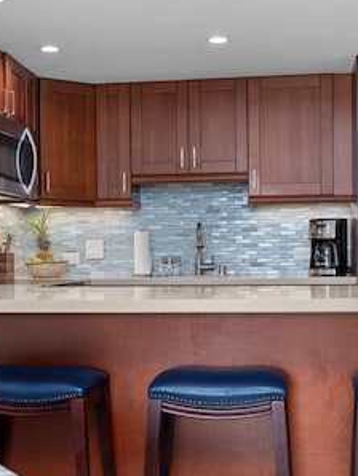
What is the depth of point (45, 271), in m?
5.297
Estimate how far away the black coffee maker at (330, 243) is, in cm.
512.1
